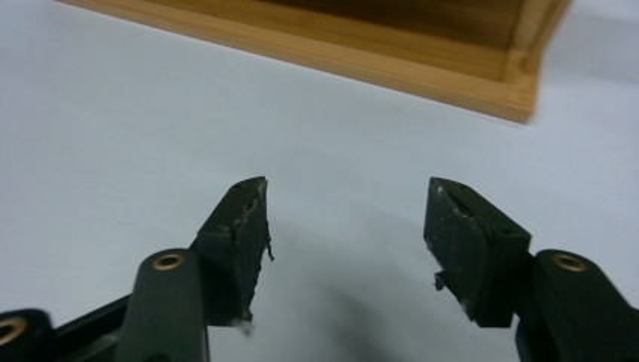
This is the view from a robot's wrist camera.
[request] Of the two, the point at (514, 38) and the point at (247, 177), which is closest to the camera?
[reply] The point at (247, 177), it seems.
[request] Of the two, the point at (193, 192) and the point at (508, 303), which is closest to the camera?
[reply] The point at (508, 303), it seems.
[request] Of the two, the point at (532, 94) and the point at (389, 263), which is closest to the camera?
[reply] The point at (389, 263), it seems.
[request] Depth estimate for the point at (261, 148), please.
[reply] 7 inches.
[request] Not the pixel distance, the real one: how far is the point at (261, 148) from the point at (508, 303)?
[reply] Looks like 6 inches.
